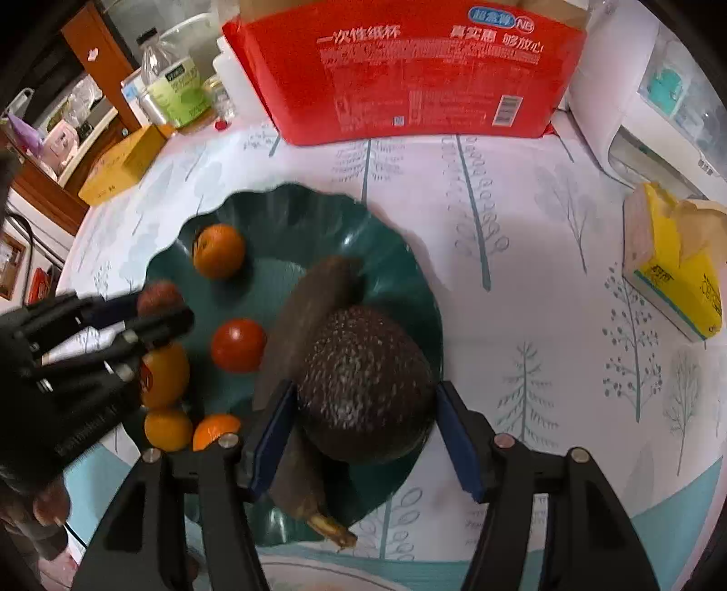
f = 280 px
**How much is the width of the dark avocado seen at 367,384? I need it in mm.**
Roughly 52 millimetres

**Could you estimate how far the dark avocado seen at 367,384 is from the camera? I need it in mm.**
Roughly 94 millimetres

**Need depth of the plate seen at 291,226 from the camera. I need it in mm.**
Roughly 181 millimetres

**Judging from the image, how far is the plate seen at 291,226 from the dark avocado seen at 367,384? I need it in mm.**
Roughly 132 millimetres

